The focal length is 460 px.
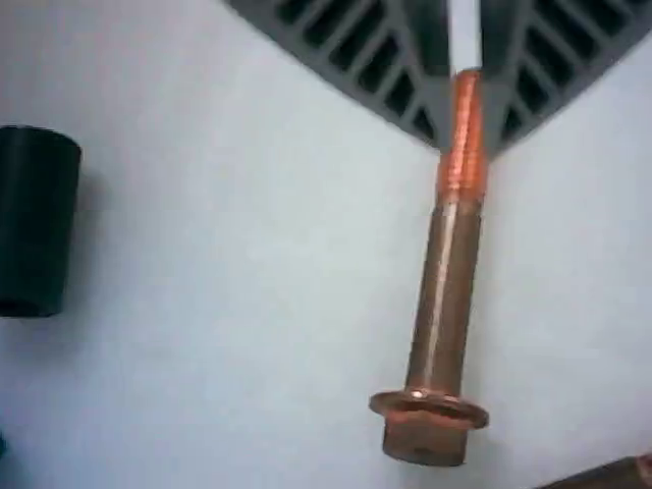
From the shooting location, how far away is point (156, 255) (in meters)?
0.20

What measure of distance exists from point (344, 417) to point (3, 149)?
0.18 meters

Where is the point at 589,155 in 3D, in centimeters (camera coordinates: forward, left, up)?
(20.2, -11.5, 3.8)

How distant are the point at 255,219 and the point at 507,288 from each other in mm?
121

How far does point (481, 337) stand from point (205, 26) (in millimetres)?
183

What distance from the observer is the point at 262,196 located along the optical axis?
0.20 m

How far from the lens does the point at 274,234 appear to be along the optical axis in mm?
202

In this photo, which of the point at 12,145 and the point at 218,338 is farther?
the point at 218,338

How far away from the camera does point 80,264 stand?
20.1 cm

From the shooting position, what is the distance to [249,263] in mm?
205

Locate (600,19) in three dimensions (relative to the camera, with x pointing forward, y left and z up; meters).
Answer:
(0.063, -0.038, 0.031)

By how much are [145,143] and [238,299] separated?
78 mm

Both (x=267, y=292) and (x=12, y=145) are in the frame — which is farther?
(x=267, y=292)

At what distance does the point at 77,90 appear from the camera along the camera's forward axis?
0.18 m

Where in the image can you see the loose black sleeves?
(37, 234)

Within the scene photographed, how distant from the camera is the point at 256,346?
216 mm

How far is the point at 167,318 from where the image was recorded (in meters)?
0.21
